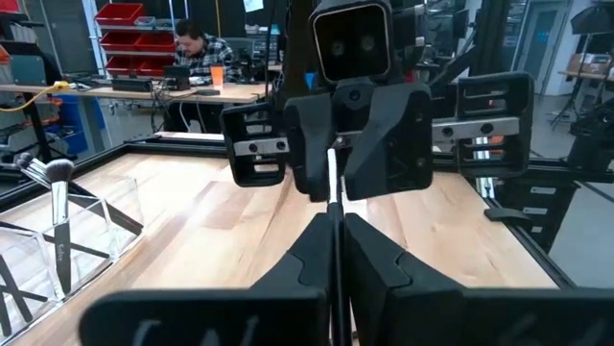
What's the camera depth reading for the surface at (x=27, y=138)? The surface at (x=27, y=138) sits about 2.33 m away.
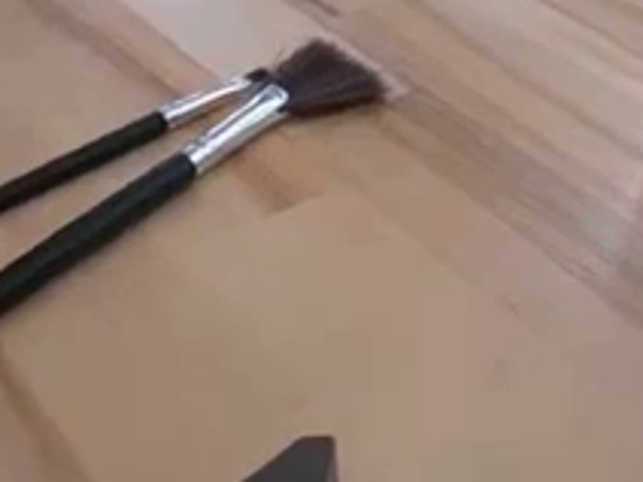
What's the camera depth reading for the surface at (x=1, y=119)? The surface at (x=1, y=119) sits about 0.28 m away.
